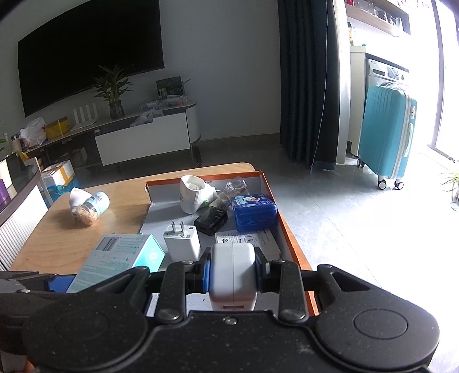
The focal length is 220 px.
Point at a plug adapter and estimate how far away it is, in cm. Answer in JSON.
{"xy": [182, 241], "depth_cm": 24.1}
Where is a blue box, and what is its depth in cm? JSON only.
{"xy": [254, 212], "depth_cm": 26.4}
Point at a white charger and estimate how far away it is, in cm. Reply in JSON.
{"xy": [233, 275], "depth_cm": 10.0}
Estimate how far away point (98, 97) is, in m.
1.189
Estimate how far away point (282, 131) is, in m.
1.489
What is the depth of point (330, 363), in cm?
3.7
